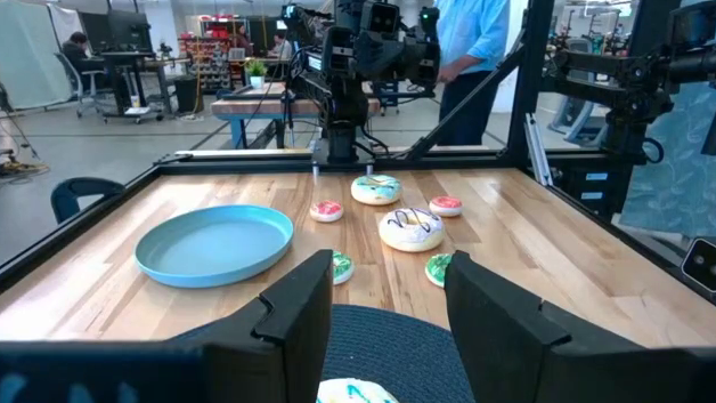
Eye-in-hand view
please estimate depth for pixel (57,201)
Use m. 0.571
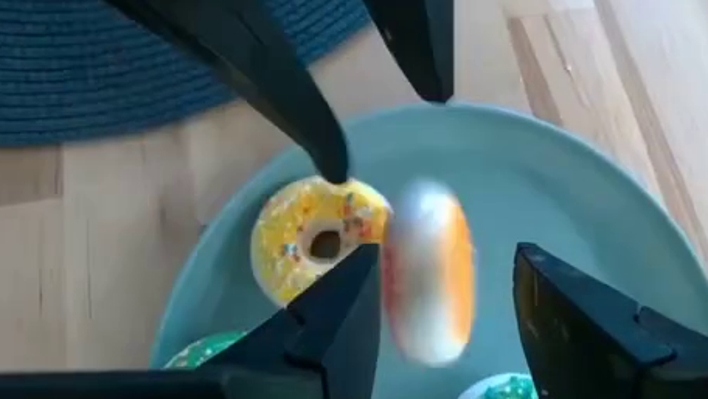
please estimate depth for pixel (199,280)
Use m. 0.169
